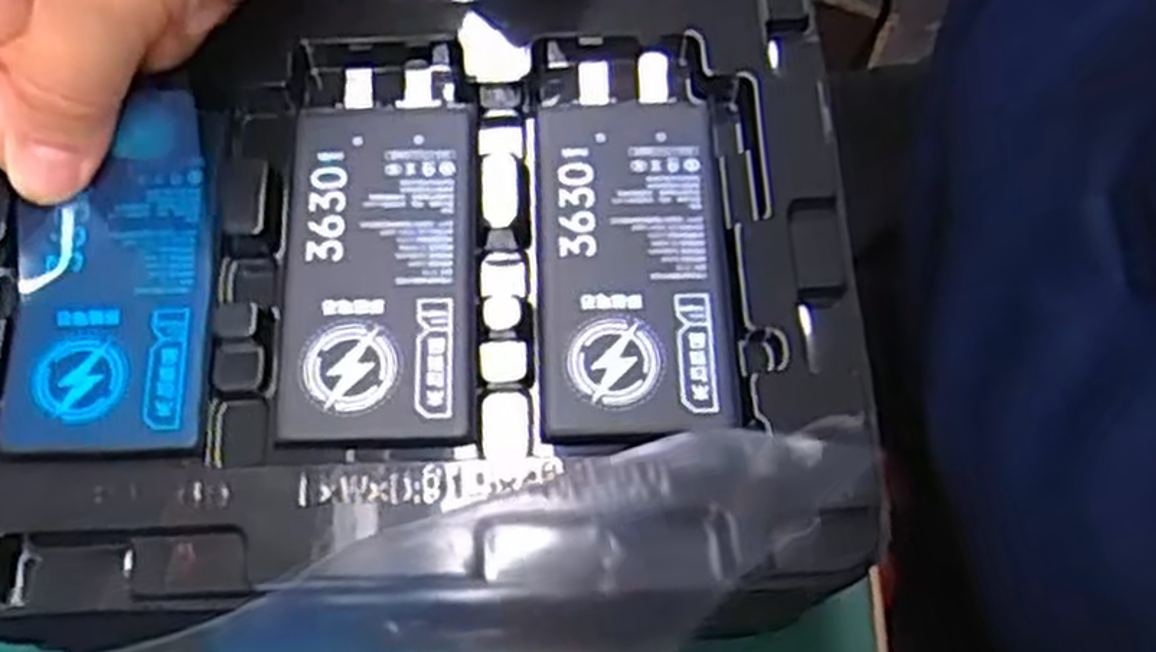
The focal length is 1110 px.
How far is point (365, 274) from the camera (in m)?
0.255
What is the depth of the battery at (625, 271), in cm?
25.9
